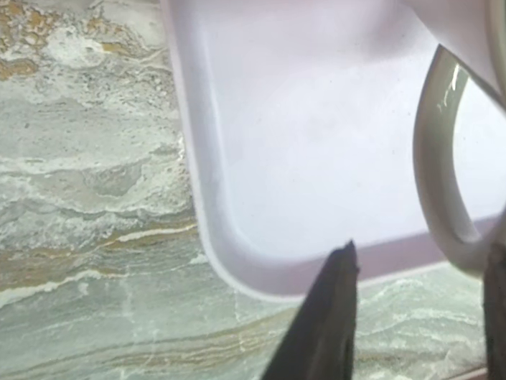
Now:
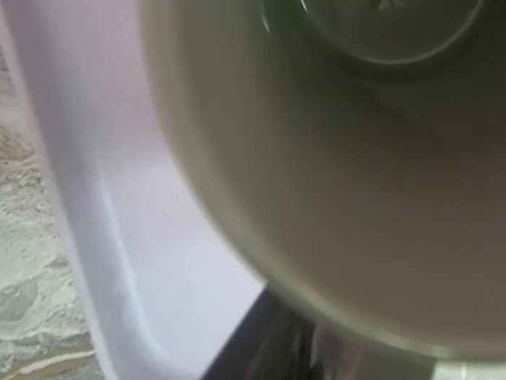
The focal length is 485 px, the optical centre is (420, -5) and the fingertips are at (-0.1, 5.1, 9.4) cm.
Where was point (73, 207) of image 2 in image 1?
[192, 101]
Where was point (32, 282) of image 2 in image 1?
[137, 165]
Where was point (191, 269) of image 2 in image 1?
[274, 171]
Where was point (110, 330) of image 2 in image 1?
[209, 208]
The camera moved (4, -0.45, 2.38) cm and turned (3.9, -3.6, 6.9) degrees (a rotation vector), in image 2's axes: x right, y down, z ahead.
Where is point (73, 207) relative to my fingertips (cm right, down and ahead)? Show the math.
In image 1: (192, 101)
Lens distortion: small
With the camera's turn undone = (192, 101) rotated by (-3.9, 3.6, -6.9) degrees = (240, 158)
Shift in x = 240 - 73 = 167 px
Pixels from centre = 240 - 420 = -180 px
Depth = (focal length × move right - pixels from centre × move ahead) / shift = (485 × 4 - (-180) × 2.38) / 167 = (1940 - (-428.4)) / 167 = 2368.4 / 167 = 14.2 cm
Right of the camera ≈ -10.2 cm
Down from the camera ≈ 5.8 cm
From the fingertips = (right, down, depth) - fingertips = (-10.2, 5.8, 14.2) - (-0.1, 5.1, 9.4) = (-10.1, 0.7, 4.8) cm
Is that point where the fingertips would close? no
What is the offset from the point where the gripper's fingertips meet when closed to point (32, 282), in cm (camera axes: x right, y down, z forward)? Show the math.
In image 1: (137, 165)
Lens distortion: small
With the camera's turn undone = (137, 165) rotated by (-3.9, 3.6, -6.9) degrees = (193, 228)
Shift in x = 193 - 32 = 161 px
Pixels from centre = 193 - 420 = -227 px
Depth = (focal length × move right - pixels from centre × move ahead) / shift = (485 × 4 - (-227) × 2.38) / 161 = (1940 - (-540.26)) / 161 = 2480.26 / 161 = 15.4 cm
Right of the camera ≈ -12.4 cm
Down from the camera ≈ 8.6 cm
From the fingertips = (right, down, depth) - fingertips = (-12.4, 8.6, 15.4) - (-0.1, 5.1, 9.4) = (-12.3, 3.5, 6.0) cm
Is that point where the fingertips would close? no
